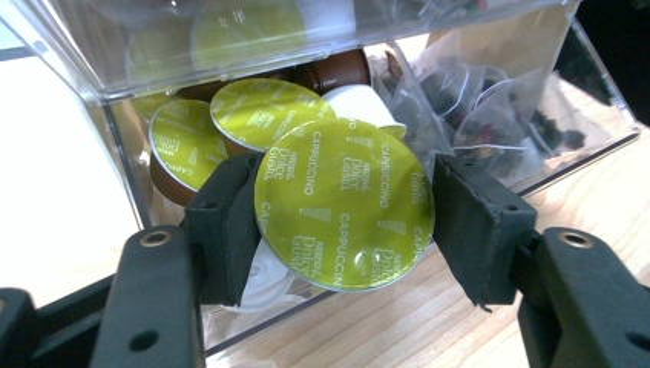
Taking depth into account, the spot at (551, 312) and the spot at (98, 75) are 13.4 centimetres apart.
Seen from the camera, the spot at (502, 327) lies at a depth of 19.4 centimetres.
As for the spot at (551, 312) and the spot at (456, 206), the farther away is the spot at (456, 206).
